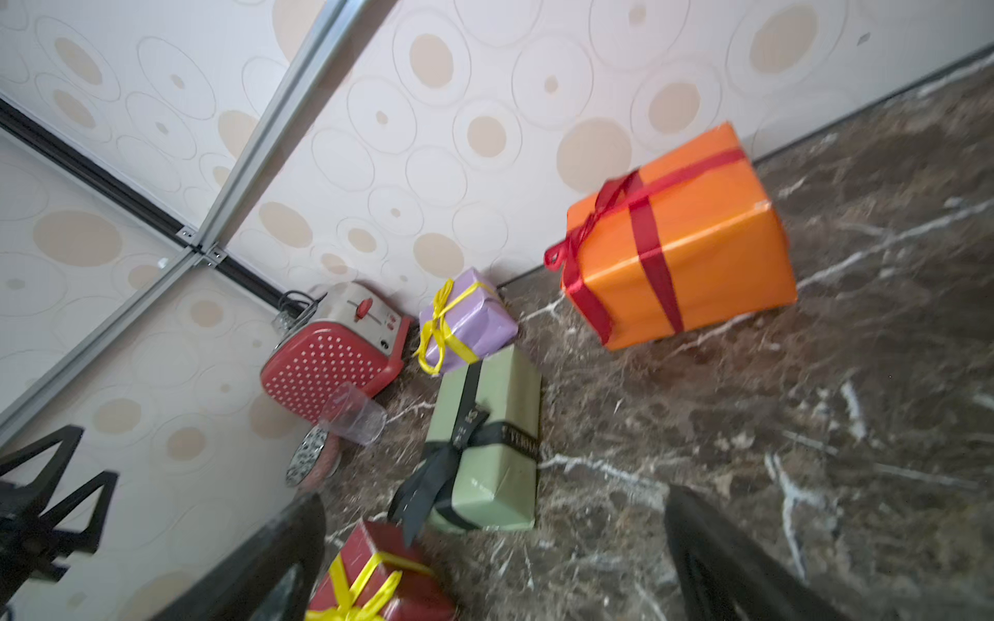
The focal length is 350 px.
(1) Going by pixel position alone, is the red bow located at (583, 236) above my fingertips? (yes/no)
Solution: yes
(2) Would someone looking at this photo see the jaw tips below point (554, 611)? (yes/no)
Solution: no
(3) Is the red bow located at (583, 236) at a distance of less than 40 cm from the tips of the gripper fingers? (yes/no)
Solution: yes
